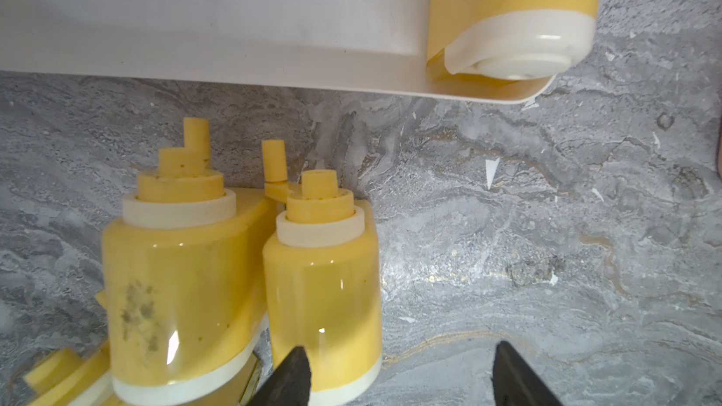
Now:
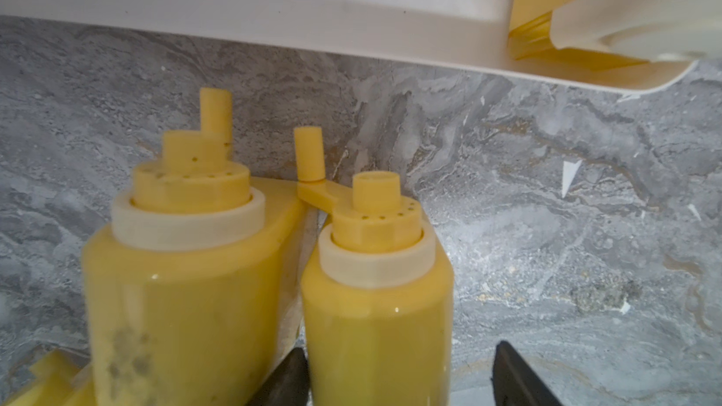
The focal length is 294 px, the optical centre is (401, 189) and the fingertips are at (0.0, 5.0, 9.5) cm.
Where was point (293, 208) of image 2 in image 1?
[262, 205]
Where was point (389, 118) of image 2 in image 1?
[340, 133]
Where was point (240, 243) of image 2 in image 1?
[217, 224]
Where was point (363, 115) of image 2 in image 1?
[318, 132]
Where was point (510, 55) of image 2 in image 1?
[429, 79]
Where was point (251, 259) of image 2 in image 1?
[225, 234]
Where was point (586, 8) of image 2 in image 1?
[458, 47]
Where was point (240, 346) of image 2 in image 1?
[218, 299]
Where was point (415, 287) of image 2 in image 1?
[347, 247]
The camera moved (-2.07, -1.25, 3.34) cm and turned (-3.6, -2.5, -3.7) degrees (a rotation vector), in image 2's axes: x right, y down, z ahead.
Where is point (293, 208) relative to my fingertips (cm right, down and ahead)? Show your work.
Match in image 1: (262, 205)
Lens distortion: small
Without the rotation = (262, 205) rotated by (3.6, 2.5, 3.7) degrees = (277, 178)
Shift in y = 178 - 208 = -30 px
Pixels from centre = 178 - 189 = -11 px
Depth = (focal length · move down - pixels from centre · move ahead) / shift = (294 · (-1.25) - (-11) · 3.34) / (-30) = (-367.5 - (-36.74)) / (-30) = -330.76 / (-30) = 11.0 cm
Right of the camera = (x - centre x) · depth / focal length = (293 - 401) · 11.0 / 294 = -4.0 cm
Down from the camera = (y - centre y) · depth / focal length = (208 - 189) · 11.0 / 294 = 0.7 cm
From the fingertips = (right, down, depth) - fingertips = (-4.0, 0.7, 11.0) - (0.0, 5.0, 9.5) = (-4.0, -4.3, 1.5) cm
If I closed now, would that point be between the fingertips? no
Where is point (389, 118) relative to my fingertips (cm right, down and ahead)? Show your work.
Match in image 1: (340, 133)
Lens distortion: small
Without the rotation = (340, 133) rotated by (3.6, 2.5, 3.7) degrees = (357, 111)
Shift in x = 357 - 389 = -32 px
Pixels from centre = 357 - 401 = -44 px
Depth = (focal length · move right - pixels from centre · move ahead) / shift = (294 · (-2.07) - (-44) · 3.34) / (-32) = (-608.58 - (-146.96)) / (-32) = -461.62 / (-32) = 14.4 cm
Right of the camera ≈ -0.6 cm
Down from the camera ≈ -3.2 cm
From the fingertips = (right, down, depth) - fingertips = (-0.6, -3.2, 14.4) - (0.0, 5.0, 9.5) = (-0.6, -8.2, 4.9) cm
If I closed now, would that point be between the fingertips? no
